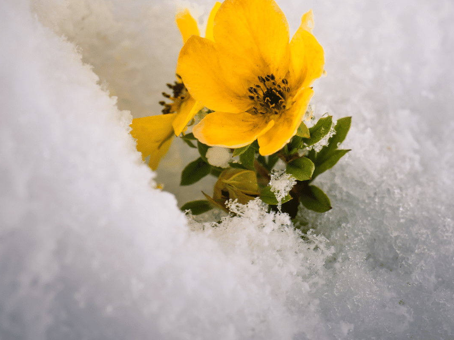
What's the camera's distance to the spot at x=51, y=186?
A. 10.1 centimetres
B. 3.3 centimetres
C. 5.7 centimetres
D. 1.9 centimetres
C. 5.7 centimetres
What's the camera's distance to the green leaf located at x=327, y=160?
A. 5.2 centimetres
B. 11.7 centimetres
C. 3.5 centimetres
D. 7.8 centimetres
D. 7.8 centimetres
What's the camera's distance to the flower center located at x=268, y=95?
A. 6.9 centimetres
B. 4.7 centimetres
A. 6.9 centimetres
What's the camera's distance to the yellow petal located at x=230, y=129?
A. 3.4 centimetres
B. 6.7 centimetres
B. 6.7 centimetres
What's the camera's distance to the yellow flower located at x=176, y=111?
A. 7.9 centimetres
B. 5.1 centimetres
A. 7.9 centimetres
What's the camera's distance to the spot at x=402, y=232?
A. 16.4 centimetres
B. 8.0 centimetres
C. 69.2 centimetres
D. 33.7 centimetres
B. 8.0 centimetres
